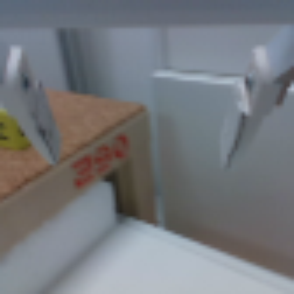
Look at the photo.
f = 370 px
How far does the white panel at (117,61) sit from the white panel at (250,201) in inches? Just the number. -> 24.8
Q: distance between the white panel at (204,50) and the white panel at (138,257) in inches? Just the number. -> 9.3
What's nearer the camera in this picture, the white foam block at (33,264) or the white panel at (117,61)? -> white foam block
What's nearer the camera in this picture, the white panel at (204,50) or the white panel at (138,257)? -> white panel at (138,257)
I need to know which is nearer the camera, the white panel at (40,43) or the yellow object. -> yellow object
